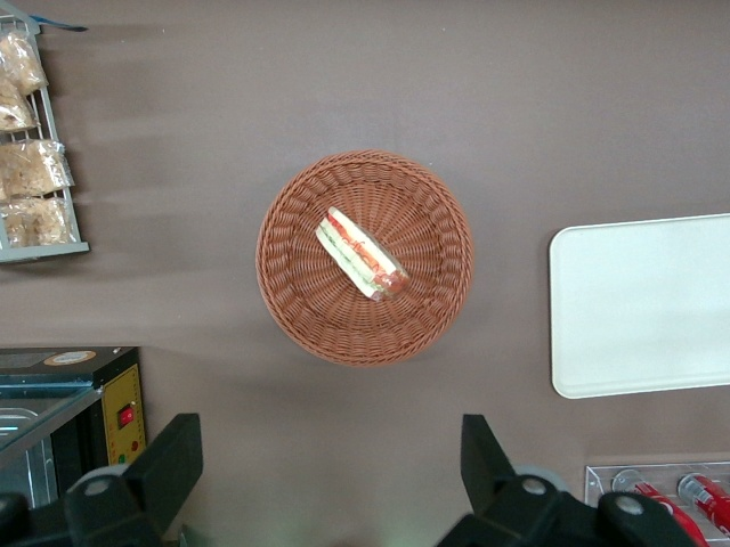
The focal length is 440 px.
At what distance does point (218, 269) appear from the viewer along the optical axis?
2.042ft

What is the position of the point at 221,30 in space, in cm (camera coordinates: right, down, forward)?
(-19.1, -32.6, 57.3)

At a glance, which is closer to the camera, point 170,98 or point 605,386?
point 170,98

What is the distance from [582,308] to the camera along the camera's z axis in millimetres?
635

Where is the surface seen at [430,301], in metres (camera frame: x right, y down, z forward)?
(0.085, 0.030, 0.603)

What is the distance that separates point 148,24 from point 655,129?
0.690 metres

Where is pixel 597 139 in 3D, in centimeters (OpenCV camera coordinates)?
(31.3, -19.2, 60.2)

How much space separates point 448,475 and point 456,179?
452mm

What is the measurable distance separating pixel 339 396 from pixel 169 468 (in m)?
0.546

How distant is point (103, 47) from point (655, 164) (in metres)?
0.756

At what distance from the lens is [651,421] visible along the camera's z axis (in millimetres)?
668

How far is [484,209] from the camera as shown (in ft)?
2.023

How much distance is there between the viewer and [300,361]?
0.643m

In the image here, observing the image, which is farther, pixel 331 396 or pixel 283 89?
pixel 331 396

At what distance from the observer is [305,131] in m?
0.595

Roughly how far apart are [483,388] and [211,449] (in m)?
0.431

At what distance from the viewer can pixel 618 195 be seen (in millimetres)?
613

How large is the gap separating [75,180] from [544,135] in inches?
25.15

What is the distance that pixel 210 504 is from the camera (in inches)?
26.58

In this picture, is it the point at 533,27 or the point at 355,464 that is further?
the point at 355,464

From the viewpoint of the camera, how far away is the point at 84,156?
590mm
